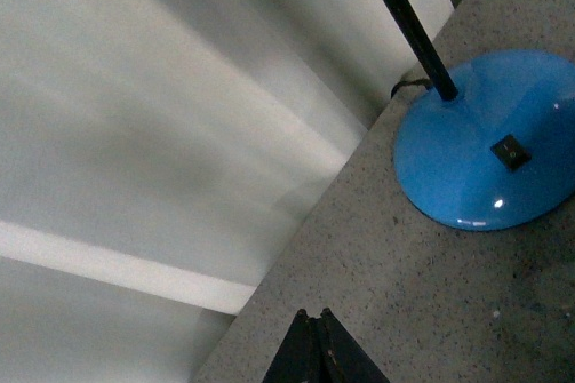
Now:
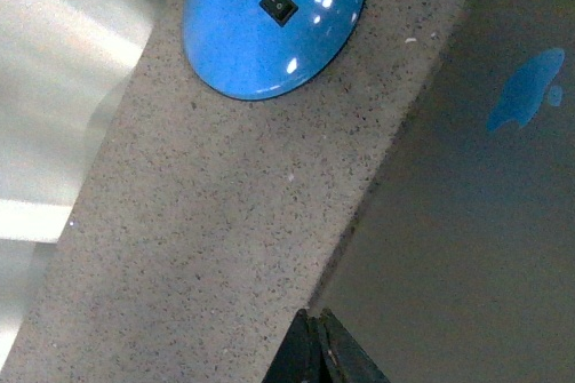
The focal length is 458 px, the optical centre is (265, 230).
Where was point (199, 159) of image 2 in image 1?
[395, 273]
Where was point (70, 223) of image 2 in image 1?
[252, 302]
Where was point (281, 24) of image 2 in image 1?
[511, 170]
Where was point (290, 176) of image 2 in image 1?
[496, 312]
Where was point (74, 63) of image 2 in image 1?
[290, 166]
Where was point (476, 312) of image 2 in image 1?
out of view
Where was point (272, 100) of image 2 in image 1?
[482, 233]
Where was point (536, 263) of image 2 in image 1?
out of view
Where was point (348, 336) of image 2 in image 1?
on the gripper
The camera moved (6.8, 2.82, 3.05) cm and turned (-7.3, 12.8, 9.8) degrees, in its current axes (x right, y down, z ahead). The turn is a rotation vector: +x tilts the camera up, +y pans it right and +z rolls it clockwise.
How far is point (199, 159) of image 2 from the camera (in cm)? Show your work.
In image 1: (395, 273)
Lens distortion: small
Corrected for the turn = (395, 273) rotated by (7.3, -12.8, -9.8) degrees = (290, 201)
Shift in x = 290 - 199 = 91 px
Pixels from centre = 290 - 265 = 25 px
Depth = (focal length * move right - pixels from centre * move ahead) / shift = (458 * 6.8 - 25 * 3.05) / 91 = (3114.4 - 76.25) / 91 = 3038.15 / 91 = 33.4 cm
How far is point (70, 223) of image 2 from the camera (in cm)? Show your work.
In image 1: (252, 302)
Lens distortion: small
Corrected for the turn = (252, 302) rotated by (7.3, -12.8, -9.8) degrees = (156, 254)
Shift in x = 156 - 70 = 86 px
Pixels from centre = 156 - 265 = -109 px
Depth = (focal length * move right - pixels from centre * move ahead) / shift = (458 * 6.8 - (-109) * 3.05) / 86 = (3114.4 - (-332.45)) / 86 = 3446.85 / 86 = 40.1 cm
